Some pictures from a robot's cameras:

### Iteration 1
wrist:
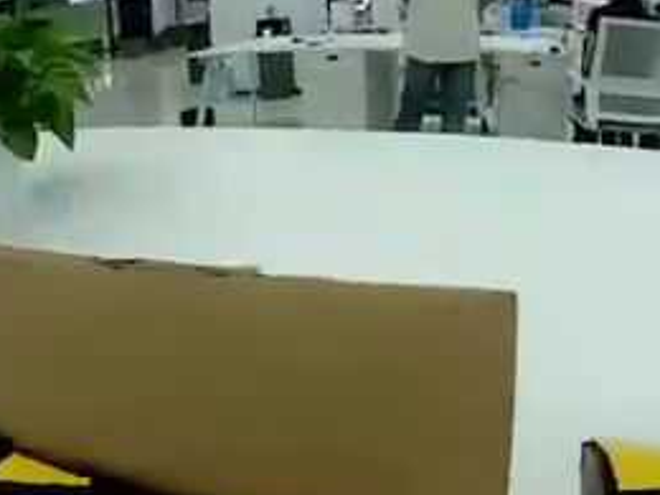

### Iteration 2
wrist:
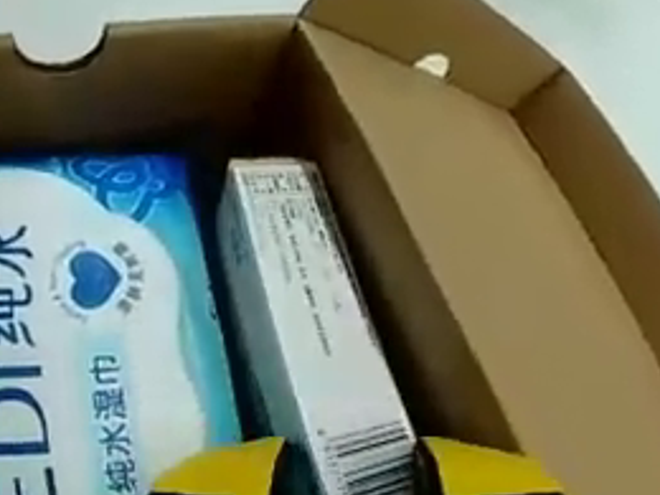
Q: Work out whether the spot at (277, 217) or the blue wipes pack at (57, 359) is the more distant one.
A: spot at (277, 217)
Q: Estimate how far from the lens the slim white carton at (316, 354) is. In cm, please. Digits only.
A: 13
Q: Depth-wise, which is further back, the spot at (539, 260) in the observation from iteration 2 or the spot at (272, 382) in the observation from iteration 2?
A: spot at (539, 260) in the observation from iteration 2
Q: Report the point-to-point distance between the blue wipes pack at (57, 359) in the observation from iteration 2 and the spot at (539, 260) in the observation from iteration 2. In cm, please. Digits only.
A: 15
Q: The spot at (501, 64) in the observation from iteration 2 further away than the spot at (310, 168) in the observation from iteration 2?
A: yes
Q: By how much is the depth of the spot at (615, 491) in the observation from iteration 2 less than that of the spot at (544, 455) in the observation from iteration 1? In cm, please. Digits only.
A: 18
